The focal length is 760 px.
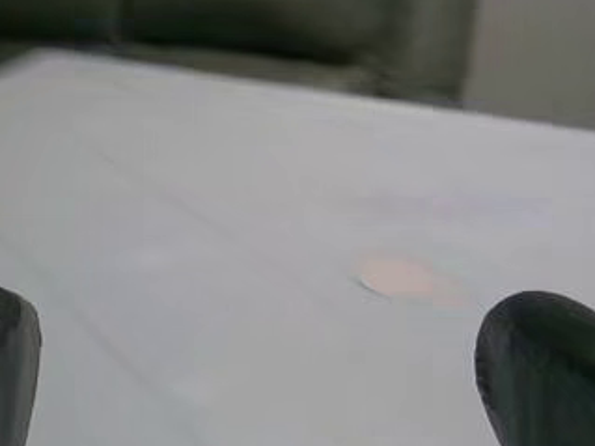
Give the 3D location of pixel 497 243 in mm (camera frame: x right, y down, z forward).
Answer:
(114, 13, 460)

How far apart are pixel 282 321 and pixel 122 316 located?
7.3cm

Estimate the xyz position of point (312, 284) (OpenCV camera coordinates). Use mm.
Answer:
(6, 31, 384)

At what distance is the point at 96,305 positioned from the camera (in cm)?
33.7

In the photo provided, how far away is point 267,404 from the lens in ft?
0.944

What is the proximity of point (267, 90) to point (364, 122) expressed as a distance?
12.1 cm

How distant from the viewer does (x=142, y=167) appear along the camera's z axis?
518 mm

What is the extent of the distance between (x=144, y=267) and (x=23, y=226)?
0.262 feet

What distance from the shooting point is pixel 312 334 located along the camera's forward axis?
1.117 ft

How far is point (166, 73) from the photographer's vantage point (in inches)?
34.59

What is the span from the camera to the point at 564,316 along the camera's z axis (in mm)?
93

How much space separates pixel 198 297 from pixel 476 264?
16.2 cm

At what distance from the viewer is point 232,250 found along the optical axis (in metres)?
0.409

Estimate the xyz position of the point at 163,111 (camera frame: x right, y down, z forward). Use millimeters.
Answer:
(-139, -115, 780)

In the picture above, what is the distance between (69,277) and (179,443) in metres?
0.130

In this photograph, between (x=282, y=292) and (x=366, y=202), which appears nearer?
(x=282, y=292)

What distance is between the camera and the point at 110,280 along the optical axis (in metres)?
0.361

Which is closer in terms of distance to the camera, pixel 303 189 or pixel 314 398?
pixel 314 398

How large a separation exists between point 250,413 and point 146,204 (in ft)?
0.666

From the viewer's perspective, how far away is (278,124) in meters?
0.786
